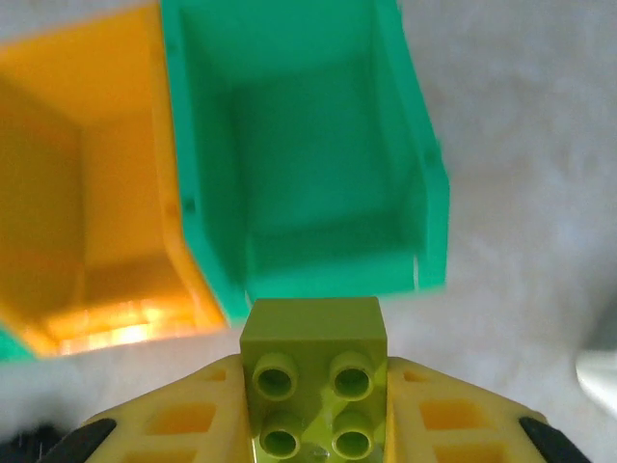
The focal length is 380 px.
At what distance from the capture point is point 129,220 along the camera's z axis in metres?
0.27

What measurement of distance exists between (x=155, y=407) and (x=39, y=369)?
0.853 ft

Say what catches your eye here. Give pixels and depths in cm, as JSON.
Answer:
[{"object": "orange-yellow container", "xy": [88, 193], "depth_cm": 27.1}, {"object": "lime green two-by-two lego", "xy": [313, 333], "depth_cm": 8.2}]

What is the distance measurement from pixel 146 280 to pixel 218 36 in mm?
163

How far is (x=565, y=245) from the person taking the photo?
224 mm

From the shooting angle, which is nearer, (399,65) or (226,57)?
(399,65)

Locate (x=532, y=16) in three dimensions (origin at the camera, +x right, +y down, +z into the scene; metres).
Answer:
(0.151, -0.147, 0.253)

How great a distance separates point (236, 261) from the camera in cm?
21.2

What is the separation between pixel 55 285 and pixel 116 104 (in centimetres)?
13.3

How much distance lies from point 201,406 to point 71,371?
24.3cm

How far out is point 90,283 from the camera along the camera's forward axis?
10.05 inches

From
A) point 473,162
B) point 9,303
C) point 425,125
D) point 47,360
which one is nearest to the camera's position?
point 425,125

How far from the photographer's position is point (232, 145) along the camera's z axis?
0.25 meters

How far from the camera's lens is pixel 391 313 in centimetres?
23.3

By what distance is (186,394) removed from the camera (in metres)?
0.07

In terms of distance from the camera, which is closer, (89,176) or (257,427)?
(257,427)

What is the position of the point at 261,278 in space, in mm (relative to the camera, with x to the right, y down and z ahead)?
(-25, 22, 200)

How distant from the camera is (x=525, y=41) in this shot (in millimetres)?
250
